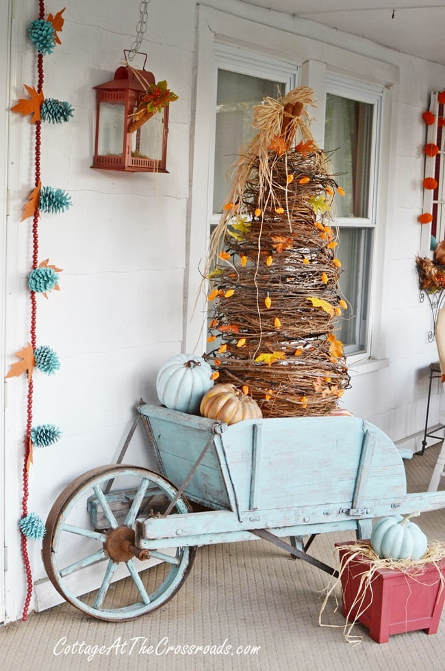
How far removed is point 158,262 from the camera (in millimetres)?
2938

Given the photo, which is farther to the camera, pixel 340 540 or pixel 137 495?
pixel 340 540

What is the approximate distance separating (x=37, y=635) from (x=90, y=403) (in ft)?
2.60

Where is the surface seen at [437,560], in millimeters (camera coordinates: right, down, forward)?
(729, 765, 2588)

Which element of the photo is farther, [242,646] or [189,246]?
[189,246]

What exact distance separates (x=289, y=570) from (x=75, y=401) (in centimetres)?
114

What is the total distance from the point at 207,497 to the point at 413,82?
2858mm

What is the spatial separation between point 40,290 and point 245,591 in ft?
4.52

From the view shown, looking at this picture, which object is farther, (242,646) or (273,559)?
(273,559)

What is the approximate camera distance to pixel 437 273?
15.2 ft

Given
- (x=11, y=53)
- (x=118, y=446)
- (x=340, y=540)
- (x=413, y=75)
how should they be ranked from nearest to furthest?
(x=11, y=53) → (x=118, y=446) → (x=340, y=540) → (x=413, y=75)

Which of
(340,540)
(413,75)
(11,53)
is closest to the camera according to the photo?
(11,53)

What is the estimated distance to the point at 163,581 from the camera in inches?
113

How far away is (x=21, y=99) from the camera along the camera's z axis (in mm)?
2363

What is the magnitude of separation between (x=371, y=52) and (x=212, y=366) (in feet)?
6.97

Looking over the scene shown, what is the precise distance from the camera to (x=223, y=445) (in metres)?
2.47

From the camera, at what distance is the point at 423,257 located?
15.3 feet

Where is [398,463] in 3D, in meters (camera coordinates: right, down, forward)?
(0.63, 0.46, 2.74)

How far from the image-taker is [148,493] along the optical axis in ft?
9.34

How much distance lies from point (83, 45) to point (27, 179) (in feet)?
1.68

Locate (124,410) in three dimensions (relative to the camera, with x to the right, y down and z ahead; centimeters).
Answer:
(-37, 28, 286)

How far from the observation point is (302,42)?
11.5 feet

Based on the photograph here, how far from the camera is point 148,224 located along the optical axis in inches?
113
